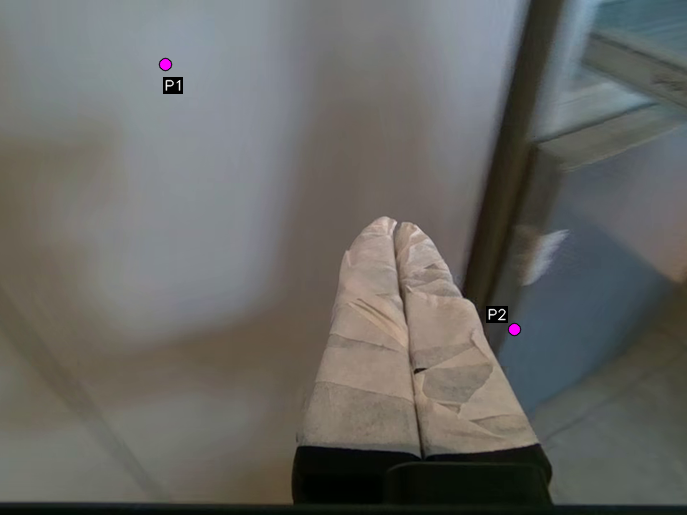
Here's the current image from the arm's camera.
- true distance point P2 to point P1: 59 cm.
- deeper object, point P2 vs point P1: Point P2.
